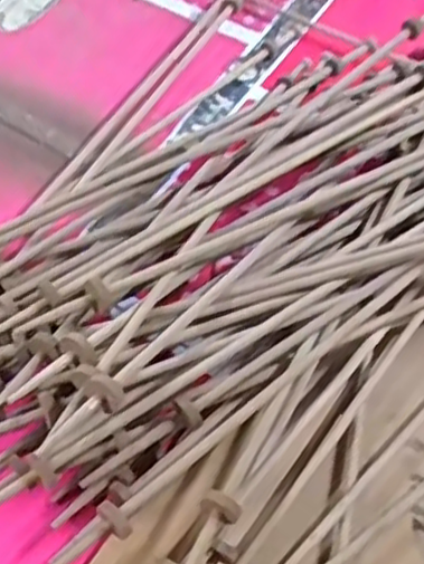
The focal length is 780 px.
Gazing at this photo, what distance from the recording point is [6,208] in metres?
0.879

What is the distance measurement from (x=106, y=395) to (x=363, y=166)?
17.23 inches

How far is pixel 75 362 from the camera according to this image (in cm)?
65.0

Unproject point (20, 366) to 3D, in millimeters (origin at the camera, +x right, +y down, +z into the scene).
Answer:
(-170, 75, 678)

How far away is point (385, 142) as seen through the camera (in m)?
0.873

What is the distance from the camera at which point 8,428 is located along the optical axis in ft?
2.101

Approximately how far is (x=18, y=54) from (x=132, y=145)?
0.686 ft

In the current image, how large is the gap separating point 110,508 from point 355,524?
9.02 inches

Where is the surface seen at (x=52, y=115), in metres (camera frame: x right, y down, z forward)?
(-0.193, -0.198, 0.950)

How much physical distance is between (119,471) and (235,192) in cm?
29.9

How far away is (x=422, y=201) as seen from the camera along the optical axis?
2.804 ft

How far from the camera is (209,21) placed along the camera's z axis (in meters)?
1.070

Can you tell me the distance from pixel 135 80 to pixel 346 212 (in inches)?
12.57

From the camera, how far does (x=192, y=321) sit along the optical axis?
0.735m

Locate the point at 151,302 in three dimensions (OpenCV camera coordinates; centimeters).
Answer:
(-5.8, 2.0, 74.0)

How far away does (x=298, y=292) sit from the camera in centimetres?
75.7

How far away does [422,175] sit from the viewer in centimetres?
84.0

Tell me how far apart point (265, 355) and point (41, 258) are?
10.33 inches
